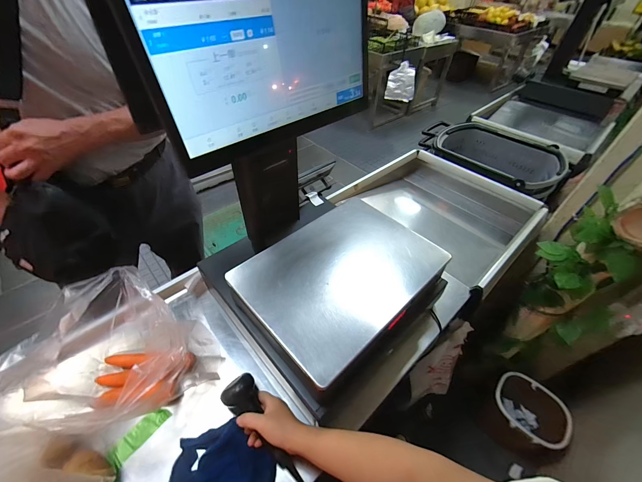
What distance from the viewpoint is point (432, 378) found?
3.480ft

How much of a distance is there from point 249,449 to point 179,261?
763 mm

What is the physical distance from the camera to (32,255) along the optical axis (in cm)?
55.1

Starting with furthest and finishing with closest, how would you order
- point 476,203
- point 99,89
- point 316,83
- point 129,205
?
point 476,203
point 129,205
point 99,89
point 316,83

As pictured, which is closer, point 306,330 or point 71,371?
point 306,330

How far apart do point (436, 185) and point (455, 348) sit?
0.69 meters

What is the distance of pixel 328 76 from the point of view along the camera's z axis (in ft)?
1.49

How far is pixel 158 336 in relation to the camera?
0.51m

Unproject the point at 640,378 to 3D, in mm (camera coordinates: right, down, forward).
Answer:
(1171, 501, 1015)

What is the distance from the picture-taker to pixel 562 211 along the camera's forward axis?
875mm

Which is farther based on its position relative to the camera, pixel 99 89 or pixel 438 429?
pixel 438 429

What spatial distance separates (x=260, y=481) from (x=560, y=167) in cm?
134.7

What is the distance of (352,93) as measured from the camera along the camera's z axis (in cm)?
50.1

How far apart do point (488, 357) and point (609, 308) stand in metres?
0.61

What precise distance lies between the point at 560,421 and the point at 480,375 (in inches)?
12.63

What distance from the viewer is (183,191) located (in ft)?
2.94

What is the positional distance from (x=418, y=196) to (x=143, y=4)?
115.7 centimetres

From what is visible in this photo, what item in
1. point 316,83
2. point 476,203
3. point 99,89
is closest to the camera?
point 316,83

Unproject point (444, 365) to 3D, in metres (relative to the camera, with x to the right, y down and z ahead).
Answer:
(0.448, 0.452, 1.005)

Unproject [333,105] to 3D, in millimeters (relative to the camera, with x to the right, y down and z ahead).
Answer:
(21, -238, 485)

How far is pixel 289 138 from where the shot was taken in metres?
0.54

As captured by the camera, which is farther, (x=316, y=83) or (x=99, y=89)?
(x=99, y=89)

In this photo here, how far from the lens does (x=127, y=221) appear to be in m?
0.81
